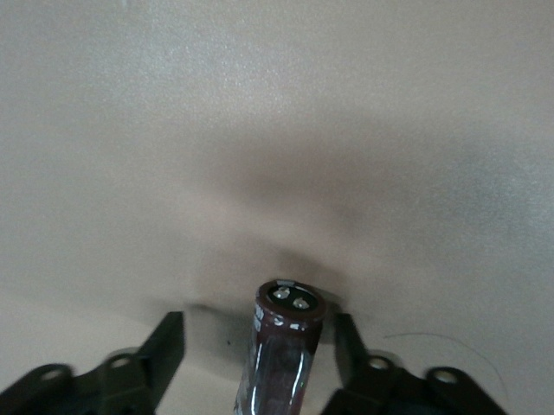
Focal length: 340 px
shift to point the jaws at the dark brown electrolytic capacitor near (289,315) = 0.014 m right, 0.026 m up
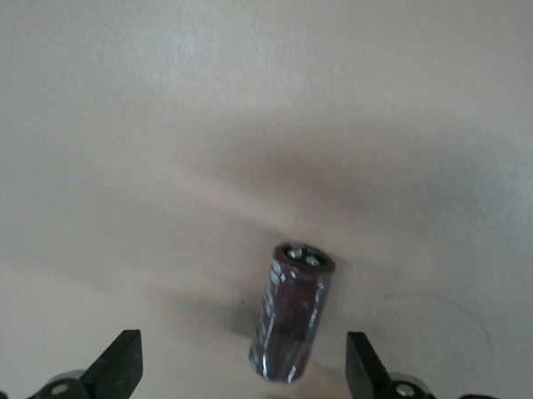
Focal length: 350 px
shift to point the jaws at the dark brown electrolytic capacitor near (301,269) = 0.026 m right, 0.041 m up
